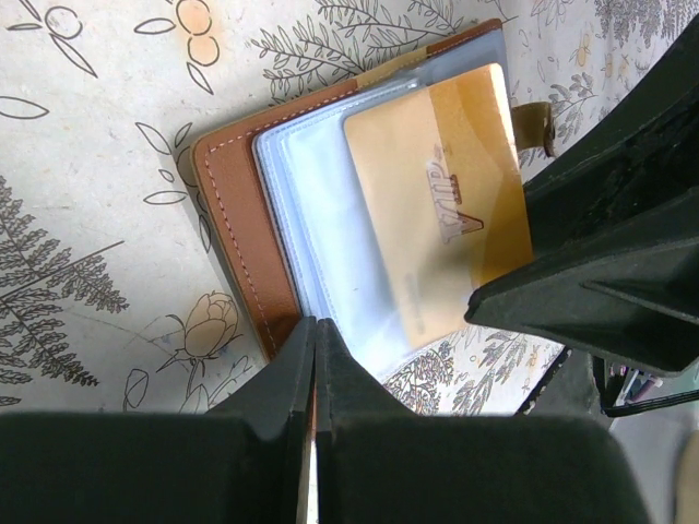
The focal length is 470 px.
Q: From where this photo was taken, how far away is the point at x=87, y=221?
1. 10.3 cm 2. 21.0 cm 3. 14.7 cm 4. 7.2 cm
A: 1.
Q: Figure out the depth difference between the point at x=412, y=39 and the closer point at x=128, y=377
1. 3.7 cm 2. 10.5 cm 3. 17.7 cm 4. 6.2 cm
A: 4.
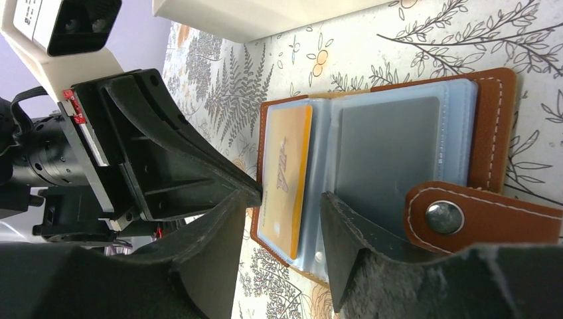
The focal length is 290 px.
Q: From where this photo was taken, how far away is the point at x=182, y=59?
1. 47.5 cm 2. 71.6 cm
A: 1.
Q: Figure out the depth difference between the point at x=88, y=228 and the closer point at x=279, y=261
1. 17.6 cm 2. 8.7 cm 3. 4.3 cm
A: 1.
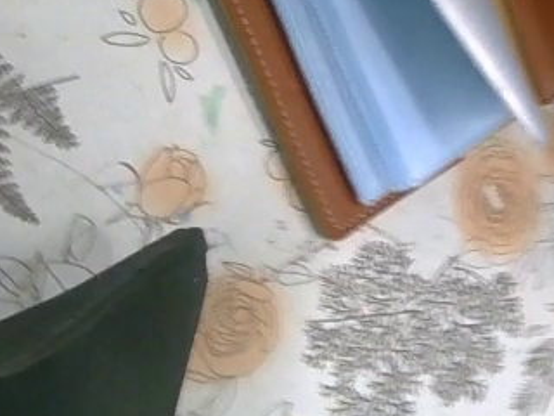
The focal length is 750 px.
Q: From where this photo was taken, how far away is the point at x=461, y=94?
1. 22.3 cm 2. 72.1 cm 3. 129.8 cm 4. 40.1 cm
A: 1.
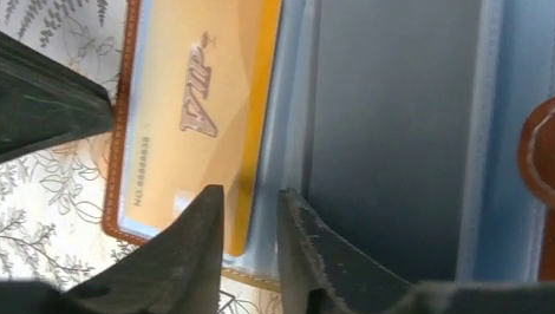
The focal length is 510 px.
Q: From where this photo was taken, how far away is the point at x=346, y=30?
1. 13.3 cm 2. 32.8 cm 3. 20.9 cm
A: 1.
